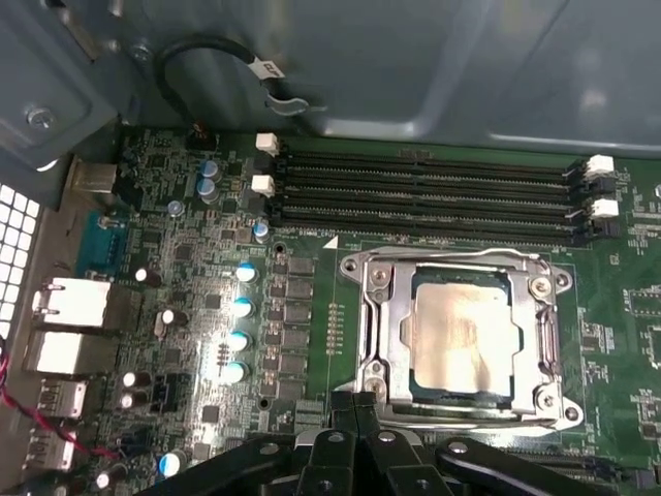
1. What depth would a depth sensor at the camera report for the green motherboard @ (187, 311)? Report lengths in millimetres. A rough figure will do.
about 177 millimetres
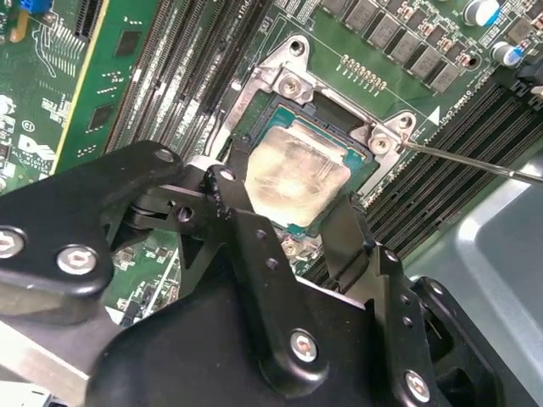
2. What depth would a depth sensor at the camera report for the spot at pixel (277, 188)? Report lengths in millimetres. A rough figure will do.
about 154 millimetres
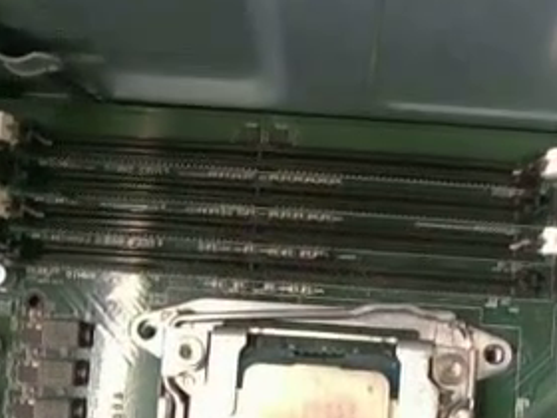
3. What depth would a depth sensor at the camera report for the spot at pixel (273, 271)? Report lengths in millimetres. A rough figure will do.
about 214 millimetres
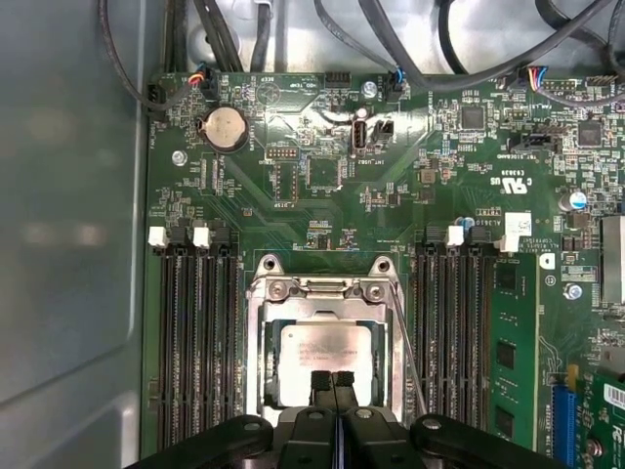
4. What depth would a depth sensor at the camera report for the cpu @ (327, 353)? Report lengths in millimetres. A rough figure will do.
about 181 millimetres
